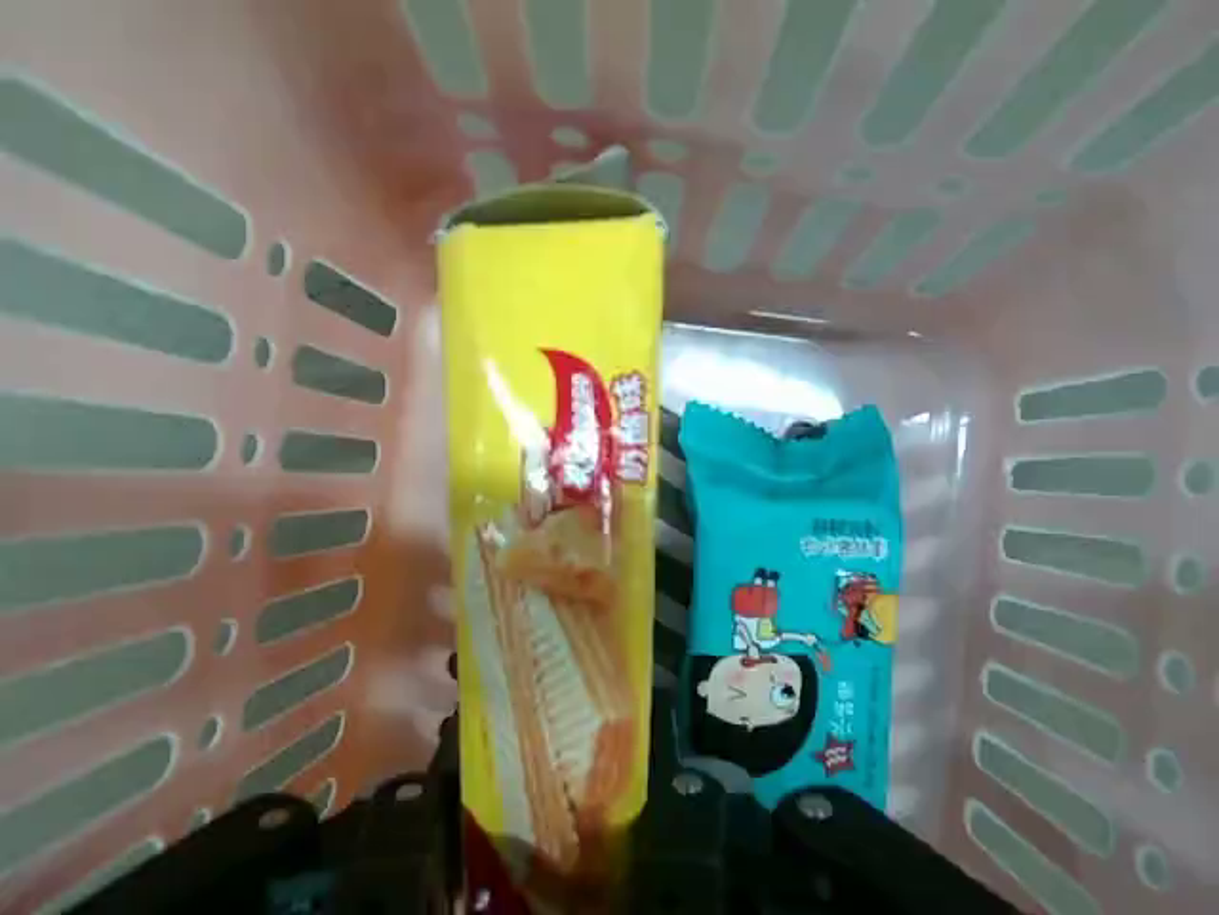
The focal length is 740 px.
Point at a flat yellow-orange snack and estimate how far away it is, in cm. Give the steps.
Location: (557, 536)
Edges: (450, 549), (654, 549)
Size in the image = 654 - 450 = 204 px
True size: about 2.7 cm
Depth = focal length * true size / size in the image = 740 * 2.7 / 204 = 9.8 cm
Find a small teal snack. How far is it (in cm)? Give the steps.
Location: (791, 609)
Edges: (693, 604), (898, 606)
Size in the image = sqrt((898 - 693)^2 + (606 - 604)^2) = 205 px
True size: about 4.6 cm
Depth = focal length * true size / size in the image = 740 * 4.6 / 205 = 16.6 cm
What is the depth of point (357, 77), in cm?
11.2
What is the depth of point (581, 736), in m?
0.096
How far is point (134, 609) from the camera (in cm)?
10.4
